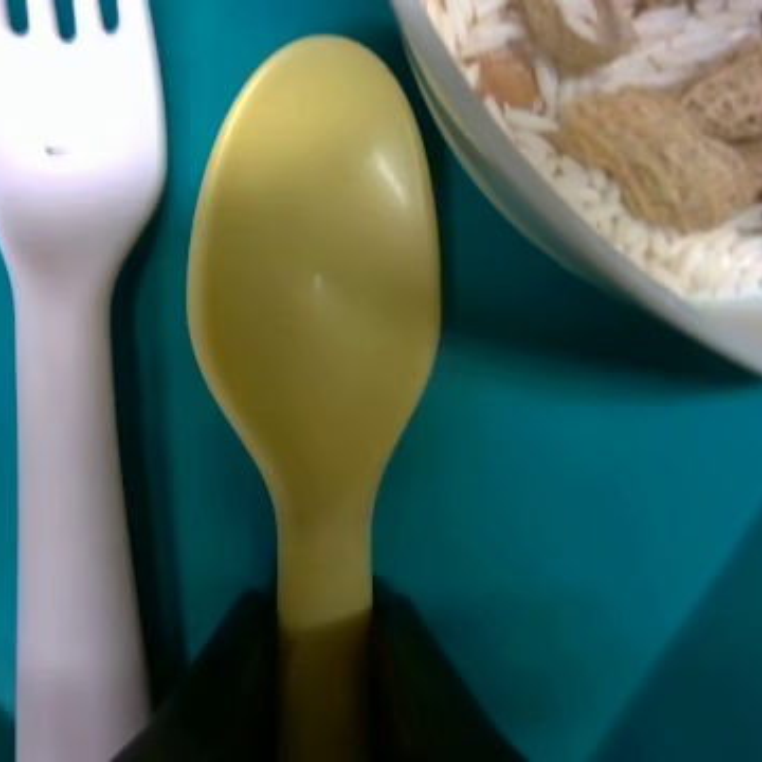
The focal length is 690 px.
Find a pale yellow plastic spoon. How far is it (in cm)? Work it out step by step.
Location: (314, 250)
Endpoints: (216, 398), (418, 398)
Apparent size = 418 − 216 = 202 px
Actual size ≈ 2.7 cm
Depth = focal length × actual size ÷ apparent size = 690 × 2.7 ÷ 202 = 9.2 cm
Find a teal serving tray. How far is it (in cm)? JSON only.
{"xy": [676, 542], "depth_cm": 10.0}
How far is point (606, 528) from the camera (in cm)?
10.0
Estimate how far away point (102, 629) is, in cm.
9.2
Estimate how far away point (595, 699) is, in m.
0.102
